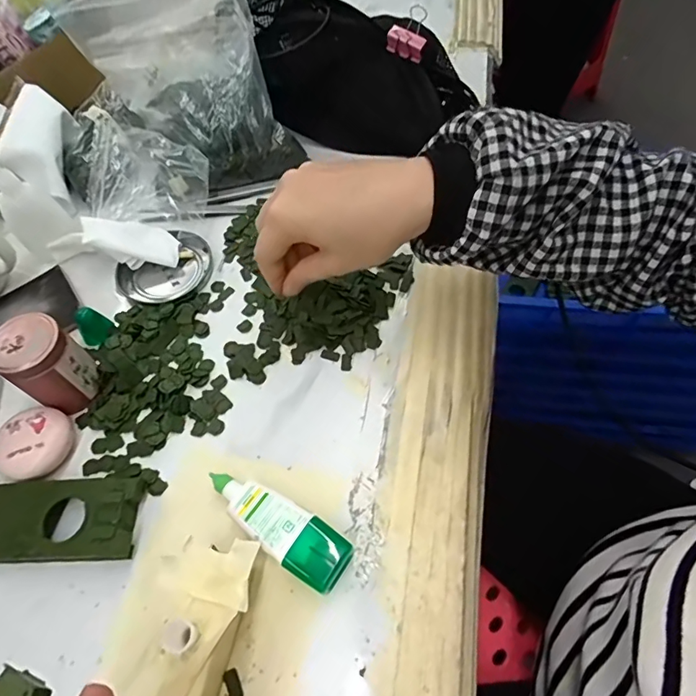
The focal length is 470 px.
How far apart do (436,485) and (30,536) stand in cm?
24.4

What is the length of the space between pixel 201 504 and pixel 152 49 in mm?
397

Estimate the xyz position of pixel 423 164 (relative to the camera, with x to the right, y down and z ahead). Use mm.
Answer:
(44, -105, 271)

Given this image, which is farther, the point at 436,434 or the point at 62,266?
the point at 62,266

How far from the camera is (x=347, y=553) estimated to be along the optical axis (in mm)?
266

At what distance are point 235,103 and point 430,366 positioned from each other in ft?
0.94

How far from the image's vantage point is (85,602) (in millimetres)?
274

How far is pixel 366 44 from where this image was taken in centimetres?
40.8

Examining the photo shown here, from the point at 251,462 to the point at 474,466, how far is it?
5.78 inches

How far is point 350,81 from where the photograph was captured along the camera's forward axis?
1.418ft

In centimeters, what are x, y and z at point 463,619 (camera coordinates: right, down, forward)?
(6.4, 15.0, 26.1)

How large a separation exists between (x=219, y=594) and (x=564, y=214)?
279 millimetres

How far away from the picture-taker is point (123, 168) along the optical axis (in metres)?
0.43

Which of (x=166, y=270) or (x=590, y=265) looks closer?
(x=590, y=265)

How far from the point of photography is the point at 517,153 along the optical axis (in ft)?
0.82

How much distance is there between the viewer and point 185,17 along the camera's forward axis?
0.43 meters

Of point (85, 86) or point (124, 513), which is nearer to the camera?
point (124, 513)

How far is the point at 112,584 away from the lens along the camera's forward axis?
278 millimetres

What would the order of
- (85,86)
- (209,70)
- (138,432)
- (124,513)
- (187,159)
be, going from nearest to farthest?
(124,513), (138,432), (187,159), (209,70), (85,86)

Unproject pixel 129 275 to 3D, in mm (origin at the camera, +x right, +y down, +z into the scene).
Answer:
(-186, -62, 401)

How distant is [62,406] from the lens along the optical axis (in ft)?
1.08

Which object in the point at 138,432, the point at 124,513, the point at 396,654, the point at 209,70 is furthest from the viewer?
the point at 209,70
